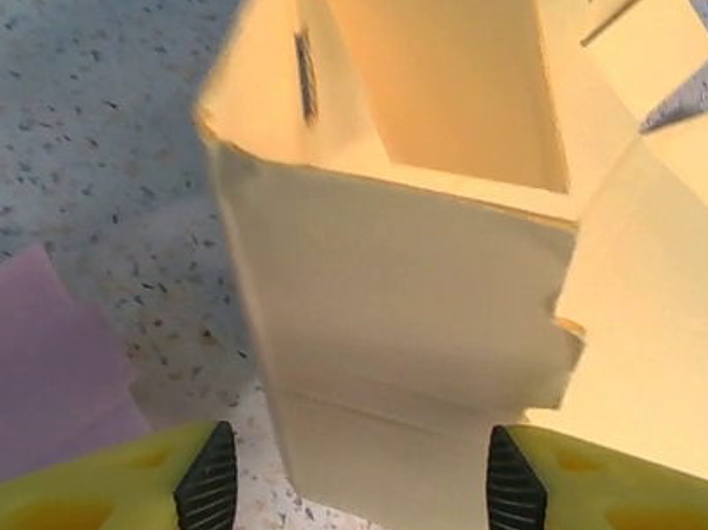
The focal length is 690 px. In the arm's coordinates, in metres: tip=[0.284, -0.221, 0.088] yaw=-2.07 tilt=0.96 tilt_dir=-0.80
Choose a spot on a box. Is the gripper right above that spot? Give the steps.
Box: at (397, 316)
Spot straight below the gripper: (310, 470)
Offset right in the image ~ -0.002 m
Offset up in the image ~ 0.015 m
Image right, in the arm's axes = (cos(yaw), sin(yaw)) = (cos(-2.07), sin(-2.07)) = (-0.479, -0.878)
Image up, in the arm's axes = (-sin(yaw), cos(yaw)) = (0.878, -0.479)
Move = offset right * image right + offset up * image up = -0.002 * (-0.479, -0.878) + 0.015 * (0.878, -0.479) = (0.014, -0.005) m
New position = tip + move = (0.284, -0.221) + (0.014, -0.005) = (0.298, -0.226) m
Distance to move = sqrt(0.014**2 + (-0.005)**2) = 0.015 m
Lined up (within 0.02 m)? 0.015 < 0.02, so yes
